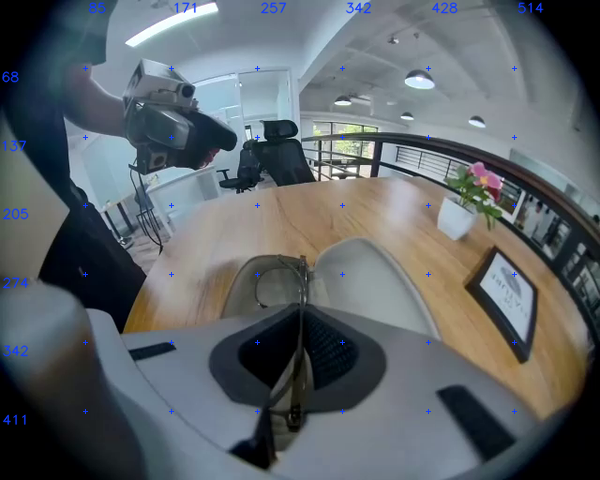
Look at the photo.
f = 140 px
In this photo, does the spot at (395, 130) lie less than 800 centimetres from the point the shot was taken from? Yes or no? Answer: Yes
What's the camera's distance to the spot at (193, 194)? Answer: 200.1 centimetres
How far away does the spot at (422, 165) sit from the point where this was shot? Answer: 437.2 centimetres
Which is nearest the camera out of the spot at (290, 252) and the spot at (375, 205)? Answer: The spot at (290, 252)
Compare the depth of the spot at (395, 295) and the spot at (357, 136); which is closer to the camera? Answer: The spot at (395, 295)
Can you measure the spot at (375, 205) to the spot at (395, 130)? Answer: 704.8 centimetres
